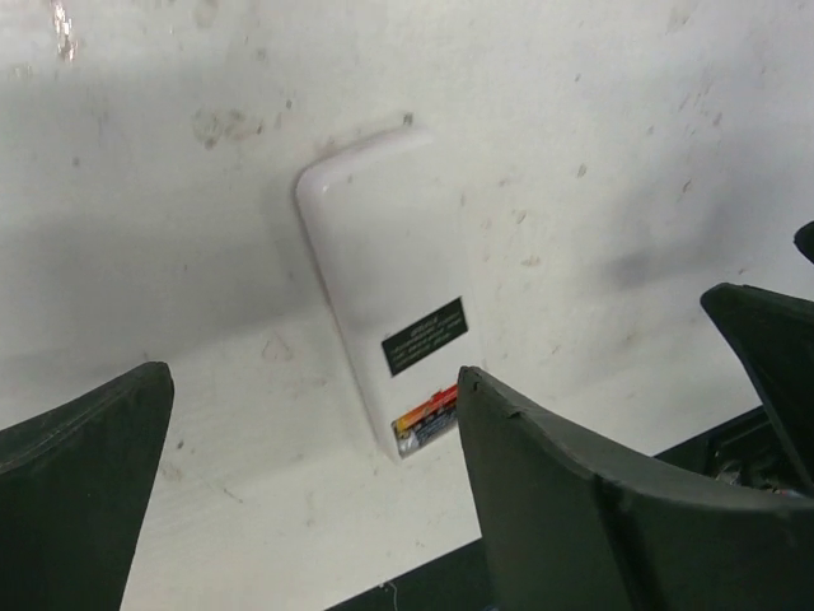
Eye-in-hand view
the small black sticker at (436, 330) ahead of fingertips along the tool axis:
4.7 cm
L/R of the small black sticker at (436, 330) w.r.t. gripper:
Right
